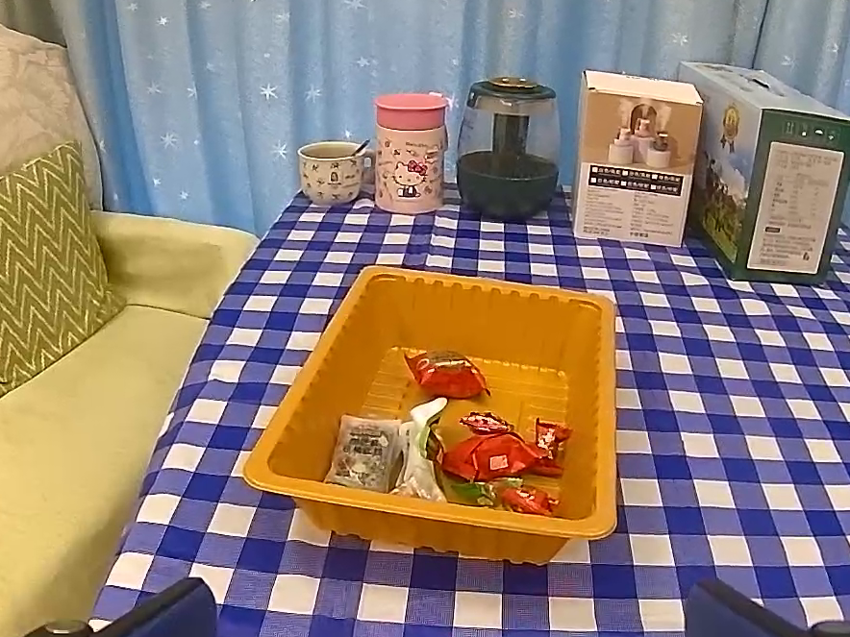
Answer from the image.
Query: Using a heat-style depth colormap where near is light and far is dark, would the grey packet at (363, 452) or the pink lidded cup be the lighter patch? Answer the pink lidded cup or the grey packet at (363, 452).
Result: the grey packet
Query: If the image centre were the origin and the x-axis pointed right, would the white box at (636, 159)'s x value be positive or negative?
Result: positive
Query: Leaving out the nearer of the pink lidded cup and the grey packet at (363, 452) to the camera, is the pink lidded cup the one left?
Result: yes
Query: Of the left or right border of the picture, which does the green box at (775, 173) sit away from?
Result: left
